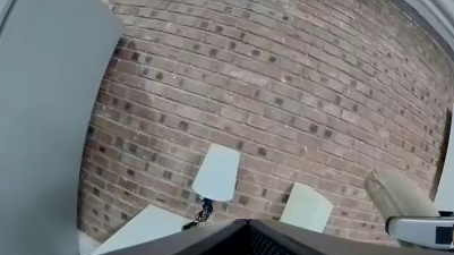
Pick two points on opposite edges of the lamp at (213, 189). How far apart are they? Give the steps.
Physical size ≈ 14.6 cm
Edges: (192, 185), (232, 194)
Size in the image = √((232 − 192)² + (194 − 185)²) = 41 px
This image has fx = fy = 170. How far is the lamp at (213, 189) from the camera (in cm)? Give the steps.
Distance from the camera = focal length × physical size ÷ size in the image = 170 × 14.6 ÷ 41 = 60.5 cm
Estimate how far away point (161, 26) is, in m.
0.696
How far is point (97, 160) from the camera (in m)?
0.679
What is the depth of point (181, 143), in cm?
72.1
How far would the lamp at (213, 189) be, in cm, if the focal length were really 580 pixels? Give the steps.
Distance from the camera = focal length × physical size ÷ size in the image = 580 × 14.6 ÷ 41 = 206.5 cm
